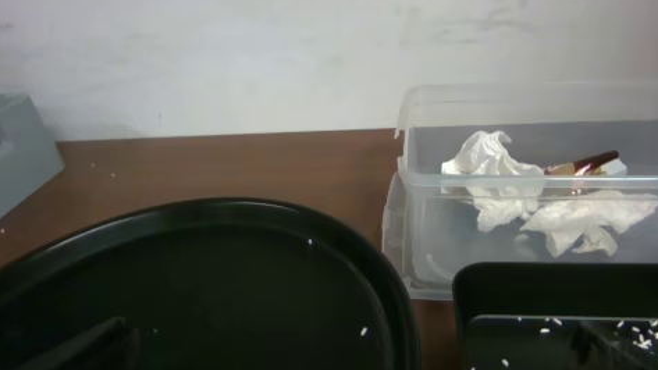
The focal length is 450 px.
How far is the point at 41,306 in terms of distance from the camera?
37.6cm

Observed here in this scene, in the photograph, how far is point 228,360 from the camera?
30.6 cm

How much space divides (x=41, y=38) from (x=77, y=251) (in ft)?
1.202

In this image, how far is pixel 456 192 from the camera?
0.283 metres

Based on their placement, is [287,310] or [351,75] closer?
[287,310]

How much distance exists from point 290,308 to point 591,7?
48.5cm

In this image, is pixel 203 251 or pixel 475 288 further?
pixel 203 251

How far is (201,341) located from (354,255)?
5.10 inches

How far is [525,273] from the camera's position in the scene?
293 mm

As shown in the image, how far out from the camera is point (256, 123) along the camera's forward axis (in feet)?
2.131

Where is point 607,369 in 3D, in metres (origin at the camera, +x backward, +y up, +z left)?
(-0.079, -0.033, -0.050)

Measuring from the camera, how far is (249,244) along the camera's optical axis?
0.415 m

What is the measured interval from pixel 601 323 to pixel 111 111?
25.84 inches

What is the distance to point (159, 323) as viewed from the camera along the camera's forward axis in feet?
1.130

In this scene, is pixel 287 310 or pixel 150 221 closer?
pixel 287 310

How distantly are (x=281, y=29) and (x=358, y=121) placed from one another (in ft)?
0.518

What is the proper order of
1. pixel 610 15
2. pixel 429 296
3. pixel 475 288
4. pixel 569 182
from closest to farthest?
pixel 569 182 < pixel 475 288 < pixel 429 296 < pixel 610 15

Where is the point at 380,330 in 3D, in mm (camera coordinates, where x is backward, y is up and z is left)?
(-311, -100, -36)

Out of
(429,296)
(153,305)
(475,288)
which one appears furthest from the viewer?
(153,305)

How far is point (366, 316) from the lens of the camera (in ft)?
1.063

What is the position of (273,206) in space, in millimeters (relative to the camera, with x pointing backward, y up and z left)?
(-429, -20, 51)

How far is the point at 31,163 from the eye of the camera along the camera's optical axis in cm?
56.1

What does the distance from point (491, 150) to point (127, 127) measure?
528 mm
